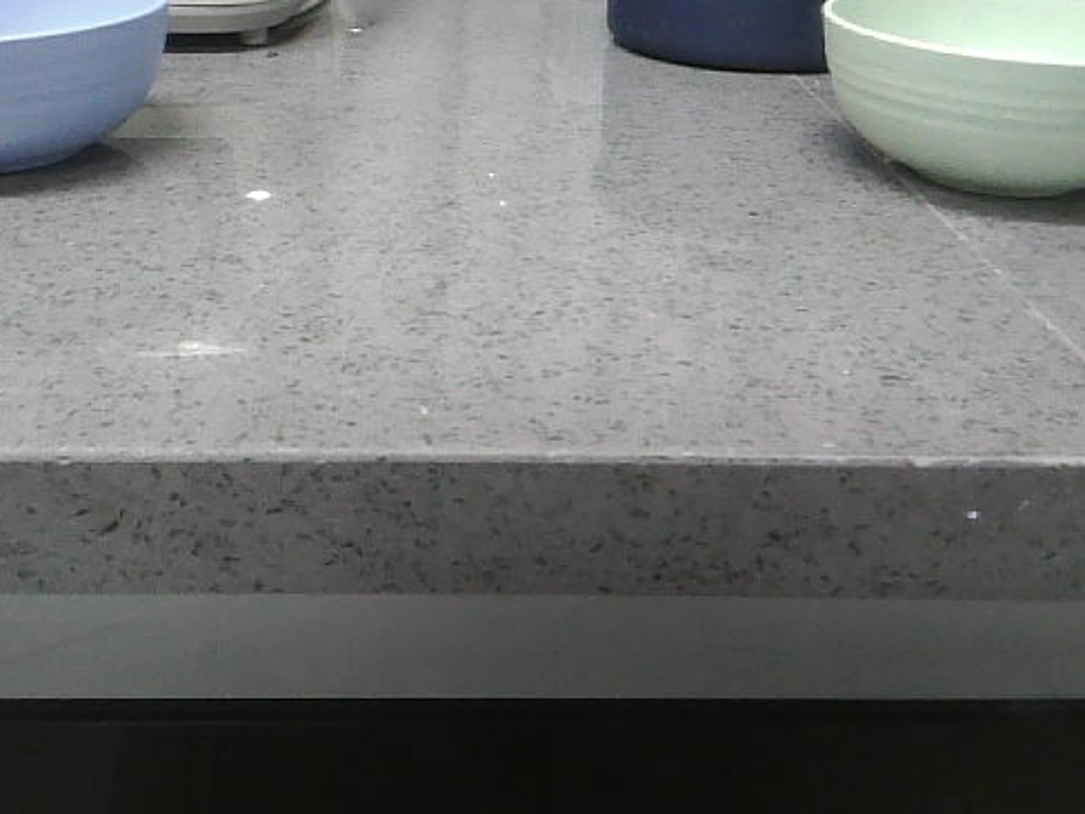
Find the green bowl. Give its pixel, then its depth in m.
(1014, 92), 0.341 m
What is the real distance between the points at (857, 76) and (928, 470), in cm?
17.8
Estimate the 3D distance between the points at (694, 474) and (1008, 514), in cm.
7.3
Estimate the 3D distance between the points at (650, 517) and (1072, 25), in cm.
31.3
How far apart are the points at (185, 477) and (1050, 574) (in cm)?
20.1
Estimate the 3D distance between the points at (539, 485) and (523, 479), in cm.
0.4
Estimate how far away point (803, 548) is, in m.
0.253
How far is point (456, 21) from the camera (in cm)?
88.3
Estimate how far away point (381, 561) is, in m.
0.255
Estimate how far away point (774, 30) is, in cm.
53.4
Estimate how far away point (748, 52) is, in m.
0.539
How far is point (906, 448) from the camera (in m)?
0.245
